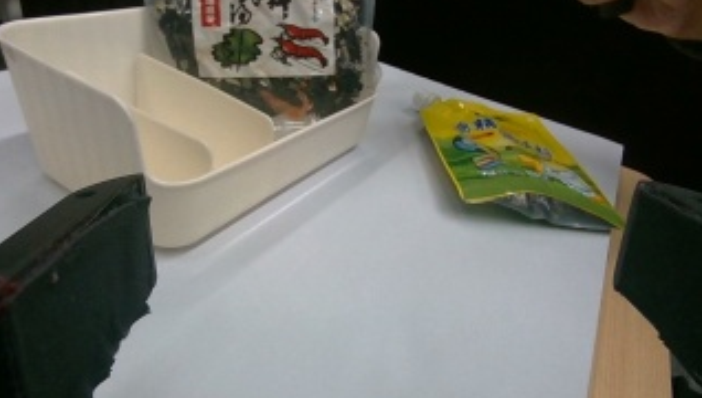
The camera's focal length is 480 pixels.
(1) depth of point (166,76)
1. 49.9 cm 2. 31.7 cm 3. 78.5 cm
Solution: 2. 31.7 cm
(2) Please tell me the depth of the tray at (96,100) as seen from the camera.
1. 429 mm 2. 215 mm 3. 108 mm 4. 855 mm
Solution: 2. 215 mm
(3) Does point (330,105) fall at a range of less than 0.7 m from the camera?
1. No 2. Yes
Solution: 2. Yes
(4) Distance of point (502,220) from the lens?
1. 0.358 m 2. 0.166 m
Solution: 1. 0.358 m
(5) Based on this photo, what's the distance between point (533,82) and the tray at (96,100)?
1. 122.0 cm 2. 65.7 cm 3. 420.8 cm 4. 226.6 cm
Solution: 2. 65.7 cm
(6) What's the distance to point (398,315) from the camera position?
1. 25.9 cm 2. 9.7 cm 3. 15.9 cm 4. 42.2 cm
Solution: 1. 25.9 cm
